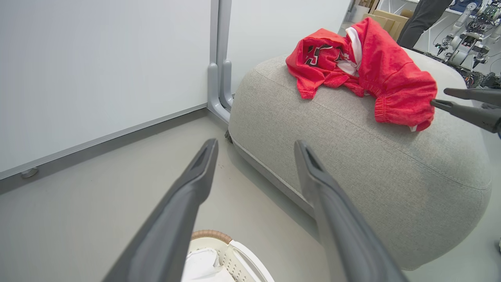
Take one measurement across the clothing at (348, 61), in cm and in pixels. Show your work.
Physical size ≈ 23.8 cm
Edges: (297, 45), (437, 89)
Size in pixels = √((437 - 297)² + (89 - 45)²) = 147 px
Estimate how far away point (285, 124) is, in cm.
41.5
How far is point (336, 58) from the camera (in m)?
0.38
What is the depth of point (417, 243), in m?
0.31
